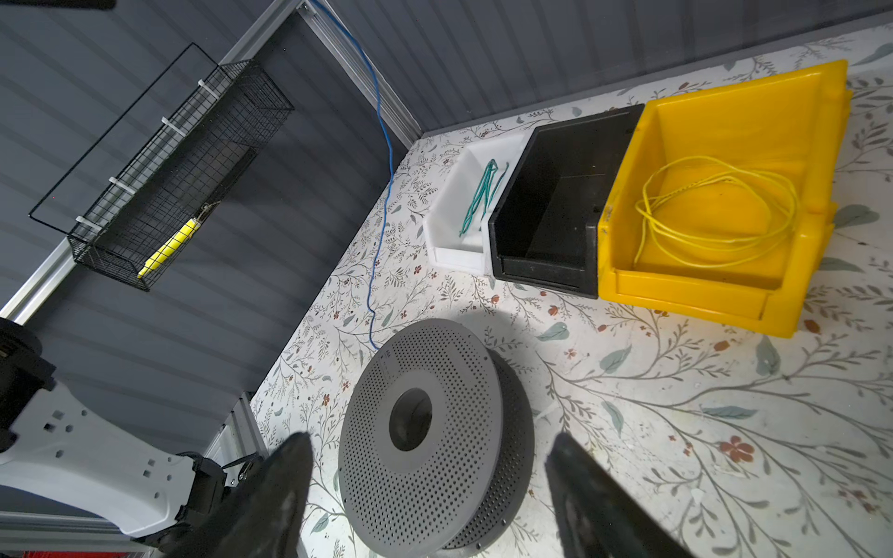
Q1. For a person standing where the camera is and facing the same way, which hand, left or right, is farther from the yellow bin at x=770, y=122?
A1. left

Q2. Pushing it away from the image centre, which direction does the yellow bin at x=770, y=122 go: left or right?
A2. right

